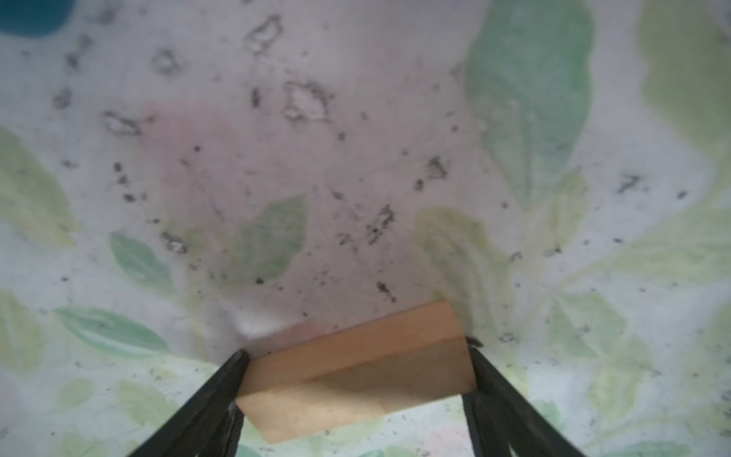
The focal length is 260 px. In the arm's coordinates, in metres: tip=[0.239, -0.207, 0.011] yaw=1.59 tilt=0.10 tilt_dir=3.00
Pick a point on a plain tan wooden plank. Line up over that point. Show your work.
Plain tan wooden plank: at (356, 376)
Spot straight below the gripper: (354, 368)
Error right in the picture ≈ 0.001 m
Error up in the picture ≈ 0.011 m (measured in the arm's xy plane; from this camera angle, the point appears below the landing spot)
Picture right, in the arm's axes = (cos(yaw), sin(yaw)) = (cos(1.59), sin(1.59)) = (-0.019, 1.000)
Picture up, in the arm's axes = (-sin(yaw), cos(yaw)) = (-1.000, -0.019)
Move = error right × picture right + error up × picture up = 0.001 × (-0.019, 1.000) + 0.011 × (-1.000, -0.019) = (-0.011, 0.001) m
Goal = tip + move = (0.239, -0.207) + (-0.011, 0.001) = (0.228, -0.206) m
Distance to move = √((-0.011)² + 0.001²) = 0.011 m
Lined up already (within 0.02 m)? 0.011 < 0.02, so yes
